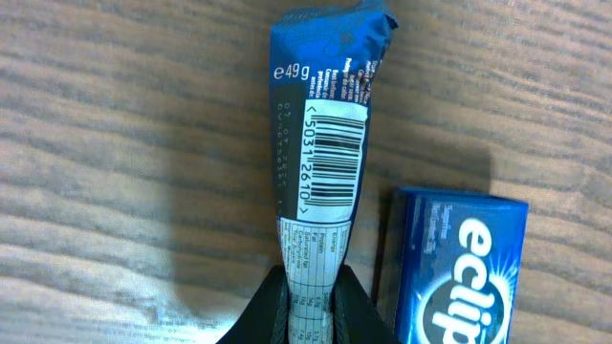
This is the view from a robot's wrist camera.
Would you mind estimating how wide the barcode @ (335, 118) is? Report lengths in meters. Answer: 0.015 m
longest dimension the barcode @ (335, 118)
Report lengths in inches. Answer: 1.2 in
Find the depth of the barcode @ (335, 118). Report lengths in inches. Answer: 3.0 in
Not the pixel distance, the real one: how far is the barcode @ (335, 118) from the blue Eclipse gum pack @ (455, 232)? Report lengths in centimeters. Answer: 4.9 cm
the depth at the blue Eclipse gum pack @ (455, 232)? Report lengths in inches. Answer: 3.6 in
